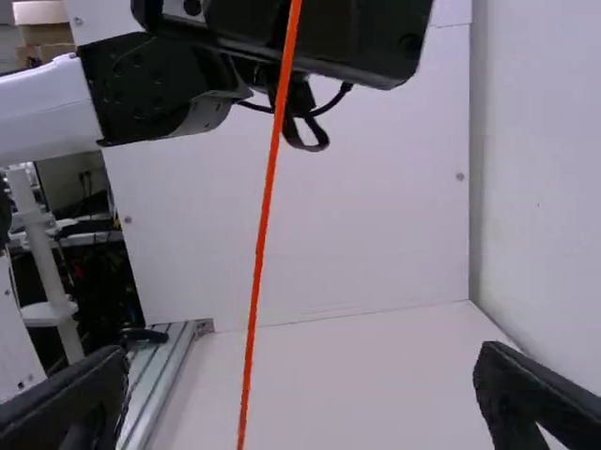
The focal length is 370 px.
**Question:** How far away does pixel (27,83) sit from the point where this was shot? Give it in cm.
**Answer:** 22.4 centimetres

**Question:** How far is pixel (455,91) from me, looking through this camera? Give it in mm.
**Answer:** 756 millimetres

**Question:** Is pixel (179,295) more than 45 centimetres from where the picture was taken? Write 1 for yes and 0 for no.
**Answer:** 1

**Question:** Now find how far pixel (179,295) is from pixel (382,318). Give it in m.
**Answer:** 0.473 metres

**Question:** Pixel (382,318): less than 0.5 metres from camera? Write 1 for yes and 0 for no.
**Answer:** 0

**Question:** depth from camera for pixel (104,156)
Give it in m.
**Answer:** 0.761 metres

